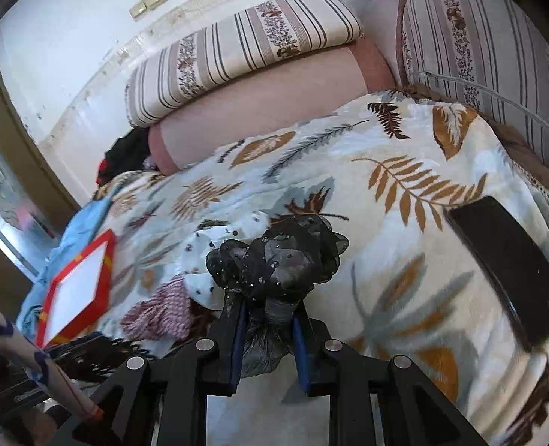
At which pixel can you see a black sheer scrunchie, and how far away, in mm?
[280,255], 95 mm

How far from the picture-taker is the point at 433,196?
8.35 inches

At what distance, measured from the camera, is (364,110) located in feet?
1.474

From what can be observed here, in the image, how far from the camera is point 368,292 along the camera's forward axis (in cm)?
16.7

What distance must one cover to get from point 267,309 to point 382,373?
0.180 feet

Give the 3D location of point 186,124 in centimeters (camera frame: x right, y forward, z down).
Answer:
(-26.3, 61.6, -30.4)

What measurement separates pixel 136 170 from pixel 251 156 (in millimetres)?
522

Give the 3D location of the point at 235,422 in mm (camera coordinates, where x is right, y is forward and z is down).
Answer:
(-28, 121, 148)

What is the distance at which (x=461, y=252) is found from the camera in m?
0.151

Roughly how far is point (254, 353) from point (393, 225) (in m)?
0.179

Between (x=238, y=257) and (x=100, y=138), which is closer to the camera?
(x=238, y=257)

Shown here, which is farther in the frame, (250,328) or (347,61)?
(347,61)

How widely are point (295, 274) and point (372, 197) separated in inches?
7.63

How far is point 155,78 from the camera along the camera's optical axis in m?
0.542

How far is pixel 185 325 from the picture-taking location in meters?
0.183

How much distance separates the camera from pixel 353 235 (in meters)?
0.218

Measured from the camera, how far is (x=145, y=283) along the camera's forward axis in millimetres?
291

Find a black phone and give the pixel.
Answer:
(505, 267)

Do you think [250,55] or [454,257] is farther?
[250,55]
